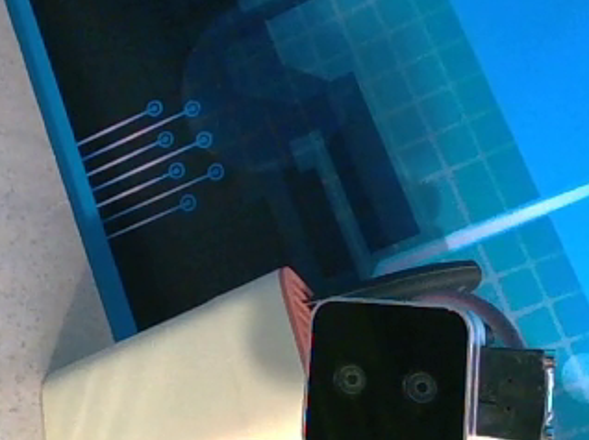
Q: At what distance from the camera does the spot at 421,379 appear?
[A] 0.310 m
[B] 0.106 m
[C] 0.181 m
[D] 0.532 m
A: C
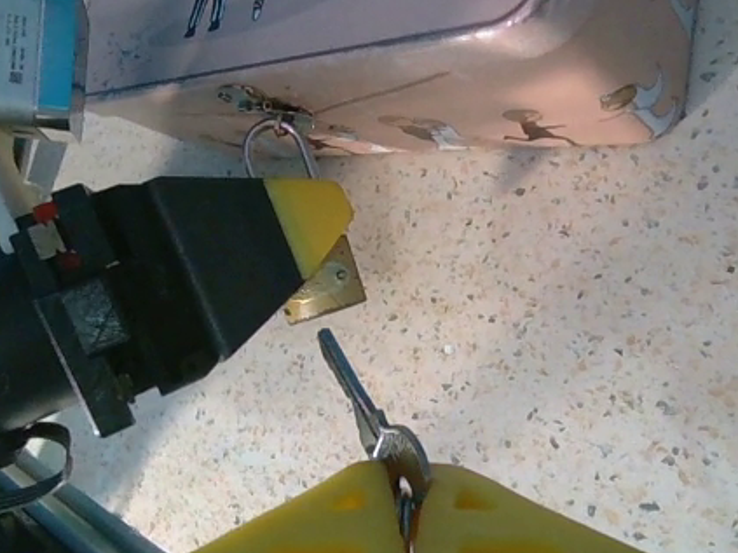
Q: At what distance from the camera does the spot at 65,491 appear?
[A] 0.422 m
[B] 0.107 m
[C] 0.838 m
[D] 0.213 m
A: A
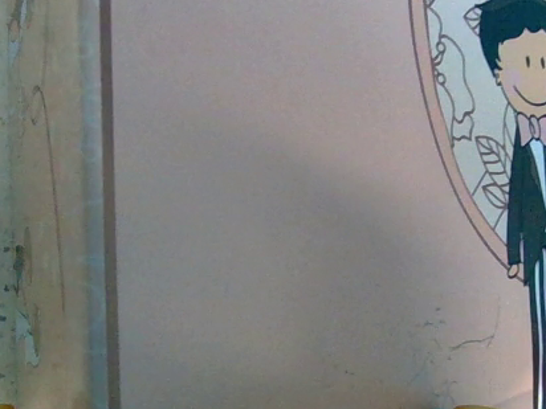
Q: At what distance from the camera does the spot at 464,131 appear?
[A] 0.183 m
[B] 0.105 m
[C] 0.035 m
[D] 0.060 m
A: B
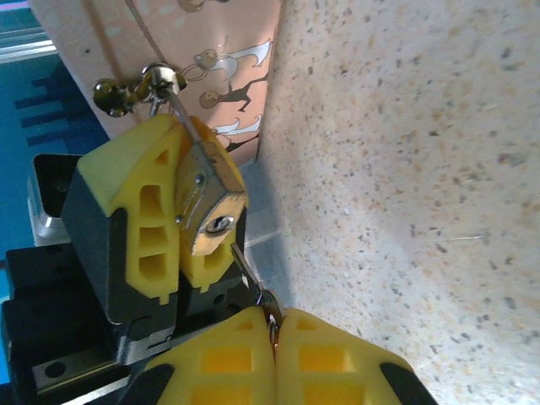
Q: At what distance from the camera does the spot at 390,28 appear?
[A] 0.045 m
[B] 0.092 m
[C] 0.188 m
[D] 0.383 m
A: B
